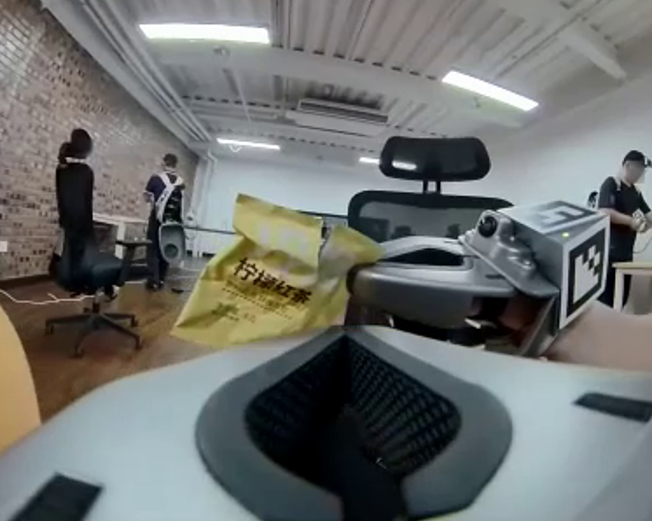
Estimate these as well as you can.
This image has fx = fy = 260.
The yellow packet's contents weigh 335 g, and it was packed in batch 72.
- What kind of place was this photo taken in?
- It was taken in an indoor workspace with a brick wall, a wooden floor and ceiling lights.
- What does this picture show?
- A gripper fitted with a camera and a marker cube is near a yellow packet in a room with office chairs and a few people in the background.
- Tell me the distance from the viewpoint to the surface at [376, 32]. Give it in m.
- It's about 2.06 m away.
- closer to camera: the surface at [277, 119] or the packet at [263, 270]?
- The packet at [263, 270] sits closer.
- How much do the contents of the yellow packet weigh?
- The contents of the yellow packet weigh 335 g.
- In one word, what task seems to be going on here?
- Grasping
